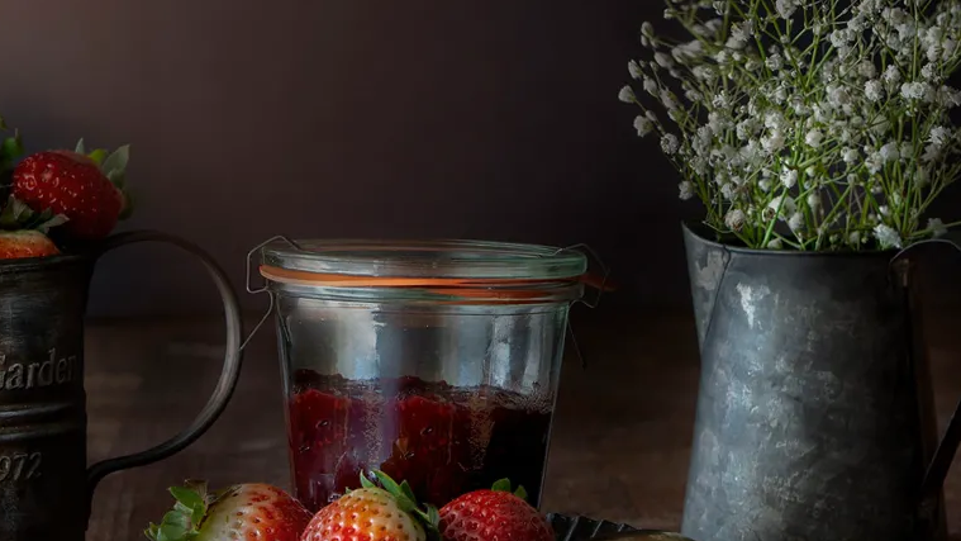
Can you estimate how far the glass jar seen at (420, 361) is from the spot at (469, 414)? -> Around 2.1 centimeters.
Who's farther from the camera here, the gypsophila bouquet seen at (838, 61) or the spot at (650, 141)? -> The spot at (650, 141).
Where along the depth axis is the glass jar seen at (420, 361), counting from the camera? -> Around 69.4 centimeters.
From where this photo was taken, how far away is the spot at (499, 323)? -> Around 69.7 centimeters.
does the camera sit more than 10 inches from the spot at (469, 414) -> Yes.
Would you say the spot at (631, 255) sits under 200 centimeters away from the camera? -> Yes.
